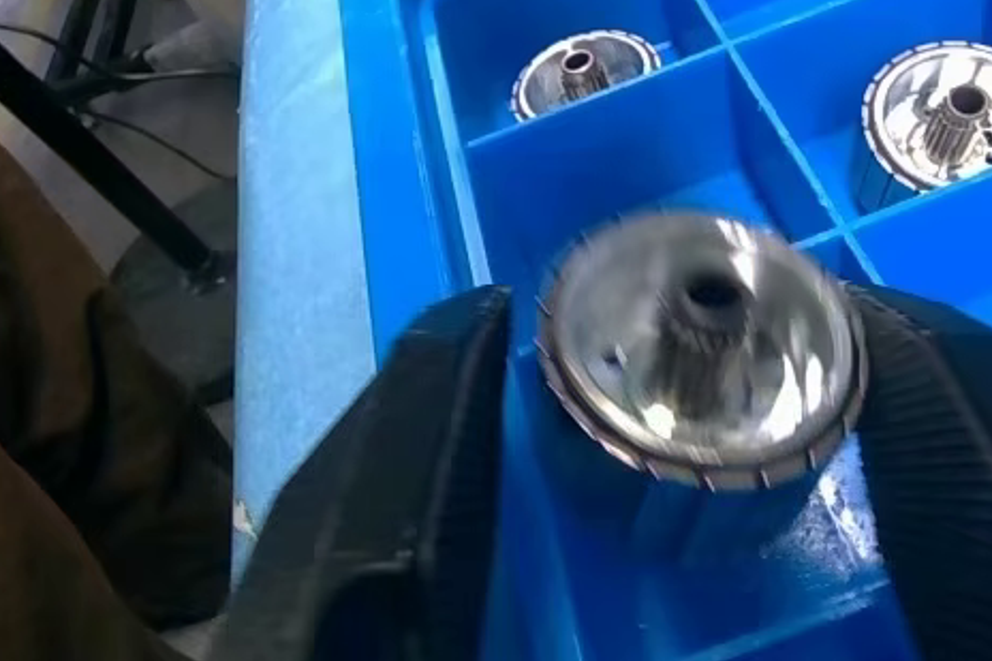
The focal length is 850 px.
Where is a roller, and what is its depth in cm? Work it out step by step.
Location: (702, 351)
Edges: (599, 520), (773, 235)
Size in the image = √((773 - 599)² + (520 - 235)²) = 334 px
Real size ≈ 3.8 cm
Depth = focal length × real size / size in the image = 850 × 3.8 / 334 = 9.7 cm
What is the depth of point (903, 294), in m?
0.10
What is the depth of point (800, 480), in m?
0.09
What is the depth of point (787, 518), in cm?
10.1
